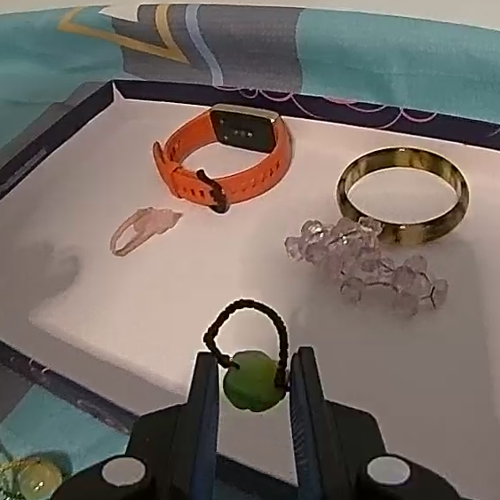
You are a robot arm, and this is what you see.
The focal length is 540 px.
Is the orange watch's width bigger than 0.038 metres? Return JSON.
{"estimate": true}
